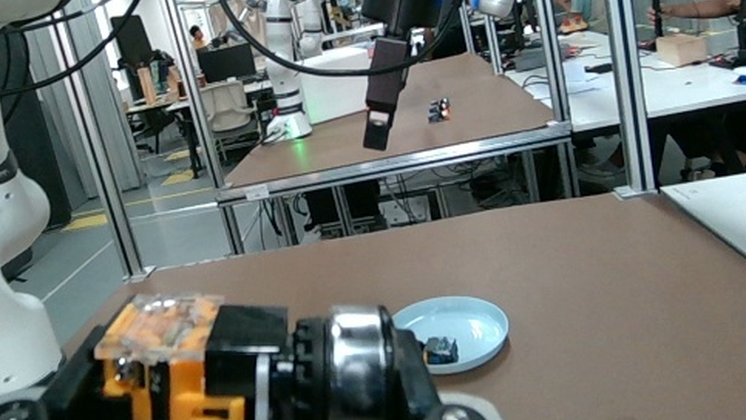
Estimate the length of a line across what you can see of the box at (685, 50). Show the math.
Physical size ≈ 18.6 cm
Opposite edges: (657, 50), (706, 50)
Apparent size = 706 − 657 = 49 px
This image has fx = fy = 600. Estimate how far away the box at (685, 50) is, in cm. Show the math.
Distance = focal length × physical size ÷ apparent size = 600 × 18.6 ÷ 49 = 227.8 cm
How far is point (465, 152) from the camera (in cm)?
189.2
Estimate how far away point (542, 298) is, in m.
0.932
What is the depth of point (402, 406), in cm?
12.6
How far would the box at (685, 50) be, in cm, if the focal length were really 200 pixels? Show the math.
Distance = focal length × physical size ÷ apparent size = 200 × 18.6 ÷ 49 = 75.9 cm
